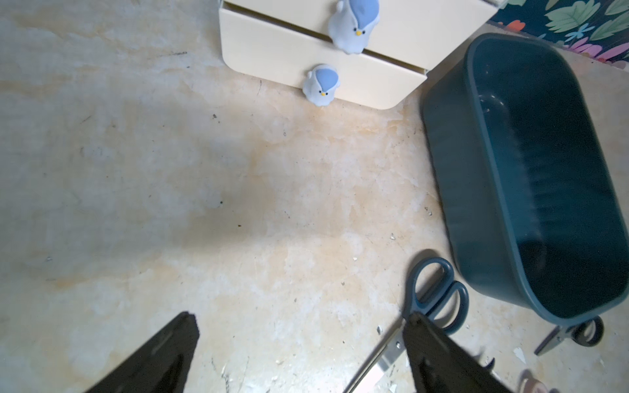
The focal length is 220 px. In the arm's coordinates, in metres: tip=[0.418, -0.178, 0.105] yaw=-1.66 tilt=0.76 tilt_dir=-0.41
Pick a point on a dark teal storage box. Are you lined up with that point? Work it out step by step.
Dark teal storage box: at (536, 225)
Spot straight below the gripper: (274, 291)
Error right in the picture ≈ 0.308 m
Error up in the picture ≈ 0.058 m
Picture right, in the arm's axes = (cos(yaw), sin(yaw)) = (cos(-1.66), sin(-1.66)) = (-0.089, -0.996)
Picture up, in the arm's axes = (-sin(yaw), cos(yaw)) = (0.996, -0.089)
Move = error right × picture right + error up × picture up = 0.308 × (-0.089, -0.996) + 0.058 × (0.996, -0.089) = (0.030, -0.312) m
New position = tip + move = (0.418, -0.178) + (0.030, -0.312) = (0.448, -0.490) m
Length of the move = √(0.030² + (-0.312)²) = 0.313 m
Lined up (within 0.02 m)? 0.313 ≥ 0.02, so no
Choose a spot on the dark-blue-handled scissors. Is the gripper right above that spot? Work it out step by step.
Dark-blue-handled scissors: at (442, 291)
Spot straight below the gripper: (274, 291)
Error right in the picture ≈ 0.156 m
Error up in the picture ≈ -0.005 m
Picture right, in the arm's axes = (cos(yaw), sin(yaw)) = (cos(-1.66), sin(-1.66)) = (-0.089, -0.996)
Picture up, in the arm's axes = (-sin(yaw), cos(yaw)) = (0.996, -0.089)
Move = error right × picture right + error up × picture up = 0.156 × (-0.089, -0.996) + (-0.005) × (0.996, -0.089) = (-0.019, -0.155) m
New position = tip + move = (0.418, -0.178) + (-0.019, -0.155) = (0.399, -0.333) m
Length of the move = √((-0.019)² + (-0.155)²) = 0.156 m
Lined up (within 0.02 m)? 0.156 ≥ 0.02, so no
